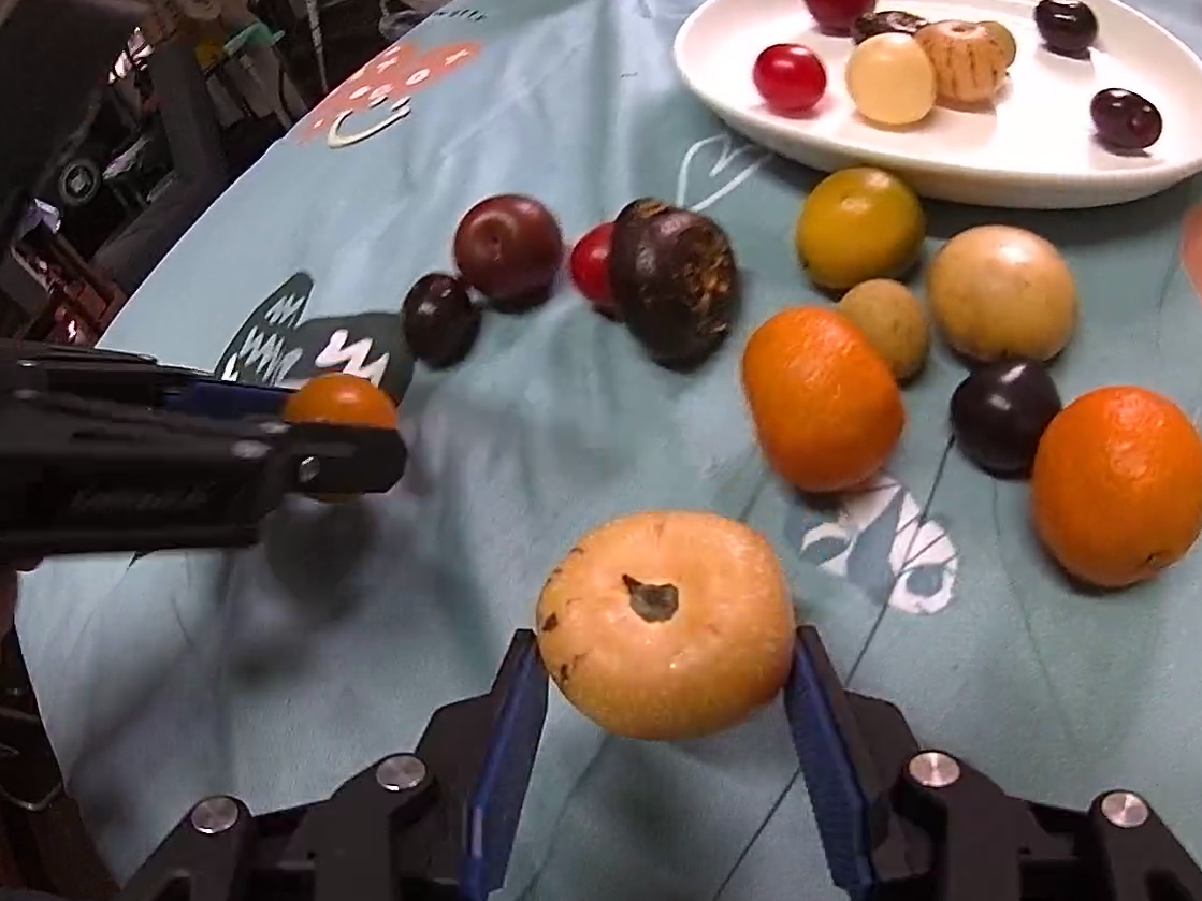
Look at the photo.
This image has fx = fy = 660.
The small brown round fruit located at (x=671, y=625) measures 0.04 m across.
